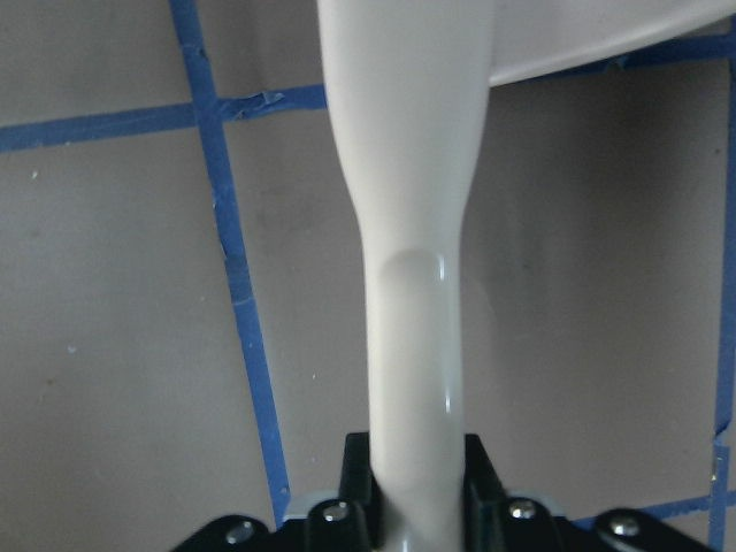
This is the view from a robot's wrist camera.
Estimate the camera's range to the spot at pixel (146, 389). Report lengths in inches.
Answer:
9.8 in.
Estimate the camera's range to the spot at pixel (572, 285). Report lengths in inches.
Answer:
10.1 in.
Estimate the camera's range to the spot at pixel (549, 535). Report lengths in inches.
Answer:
4.1 in.
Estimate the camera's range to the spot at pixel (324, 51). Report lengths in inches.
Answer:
4.8 in.
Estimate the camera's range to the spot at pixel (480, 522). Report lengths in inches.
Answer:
4.8 in.
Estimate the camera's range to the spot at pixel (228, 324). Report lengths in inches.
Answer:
9.6 in.
